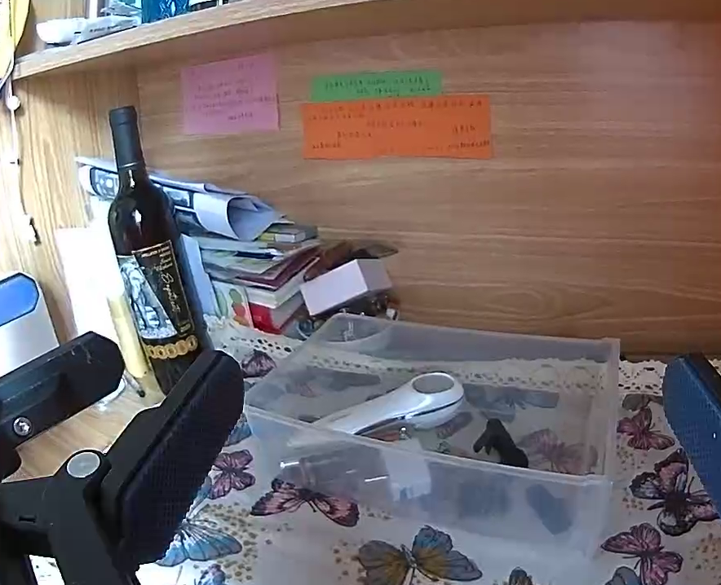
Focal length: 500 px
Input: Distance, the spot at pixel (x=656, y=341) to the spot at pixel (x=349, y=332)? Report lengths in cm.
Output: 32 centimetres
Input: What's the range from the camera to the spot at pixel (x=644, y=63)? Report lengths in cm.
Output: 36 centimetres
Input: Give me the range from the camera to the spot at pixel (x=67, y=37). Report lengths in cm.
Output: 41 centimetres
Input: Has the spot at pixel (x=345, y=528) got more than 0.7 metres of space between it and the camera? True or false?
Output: False
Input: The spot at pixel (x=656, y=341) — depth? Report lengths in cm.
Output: 46 centimetres
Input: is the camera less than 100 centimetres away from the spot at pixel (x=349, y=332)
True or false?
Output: True
